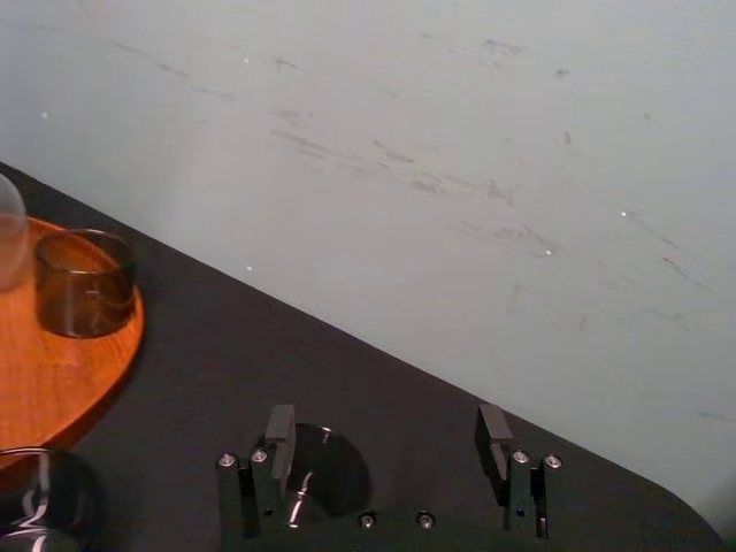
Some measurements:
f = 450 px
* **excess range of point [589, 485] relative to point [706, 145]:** 2.1 inches
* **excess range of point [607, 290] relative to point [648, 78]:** 2.3 inches
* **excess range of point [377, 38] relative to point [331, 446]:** 4.4 inches
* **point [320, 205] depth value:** 17.2 inches
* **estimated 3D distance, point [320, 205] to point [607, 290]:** 10.6 inches
